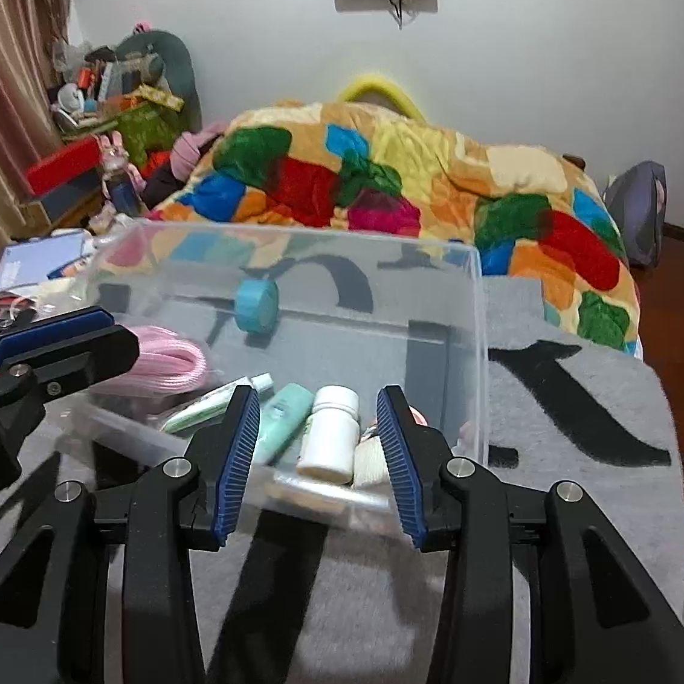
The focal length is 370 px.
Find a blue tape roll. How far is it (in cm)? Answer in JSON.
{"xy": [256, 306], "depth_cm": 24.6}
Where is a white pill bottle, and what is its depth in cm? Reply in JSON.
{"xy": [331, 435], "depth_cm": 17.8}
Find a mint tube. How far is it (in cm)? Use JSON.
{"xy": [283, 420], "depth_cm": 19.9}
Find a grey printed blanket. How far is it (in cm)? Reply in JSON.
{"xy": [582, 412], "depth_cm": 19.1}
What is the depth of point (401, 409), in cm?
10.4
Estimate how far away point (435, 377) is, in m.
0.230
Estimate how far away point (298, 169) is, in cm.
66.9
